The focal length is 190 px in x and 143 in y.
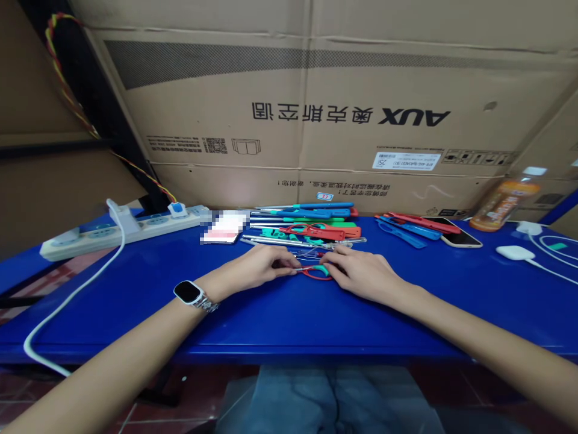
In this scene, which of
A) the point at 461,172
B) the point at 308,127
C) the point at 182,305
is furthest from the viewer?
the point at 461,172

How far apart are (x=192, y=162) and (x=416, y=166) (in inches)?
20.61

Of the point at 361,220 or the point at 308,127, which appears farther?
the point at 361,220

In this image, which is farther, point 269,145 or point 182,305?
point 269,145

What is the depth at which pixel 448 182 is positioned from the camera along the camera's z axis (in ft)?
1.50

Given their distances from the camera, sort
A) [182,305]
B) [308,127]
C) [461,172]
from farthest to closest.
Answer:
1. [461,172]
2. [308,127]
3. [182,305]

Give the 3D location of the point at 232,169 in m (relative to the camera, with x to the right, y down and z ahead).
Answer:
(-0.133, -0.149, 0.473)

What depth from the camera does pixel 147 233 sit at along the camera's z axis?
424 millimetres

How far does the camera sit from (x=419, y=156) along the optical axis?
41.4 cm

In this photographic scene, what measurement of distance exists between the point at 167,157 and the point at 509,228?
94.4 cm

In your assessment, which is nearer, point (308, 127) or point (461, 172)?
point (308, 127)

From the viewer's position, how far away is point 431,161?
0.42 metres

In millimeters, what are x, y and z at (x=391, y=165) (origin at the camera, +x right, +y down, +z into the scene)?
(241, -158, 435)

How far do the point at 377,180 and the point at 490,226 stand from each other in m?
0.34

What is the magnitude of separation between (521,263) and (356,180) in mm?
424

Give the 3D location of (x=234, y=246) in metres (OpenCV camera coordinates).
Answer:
(-0.115, 0.084, 0.419)

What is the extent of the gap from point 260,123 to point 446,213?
1.896 ft

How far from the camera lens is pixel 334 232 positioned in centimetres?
43.5

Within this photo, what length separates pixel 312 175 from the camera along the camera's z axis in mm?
471

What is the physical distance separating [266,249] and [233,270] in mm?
57

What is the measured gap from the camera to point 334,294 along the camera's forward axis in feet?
0.94

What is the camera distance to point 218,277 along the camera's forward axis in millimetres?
254

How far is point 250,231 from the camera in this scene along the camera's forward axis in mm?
454
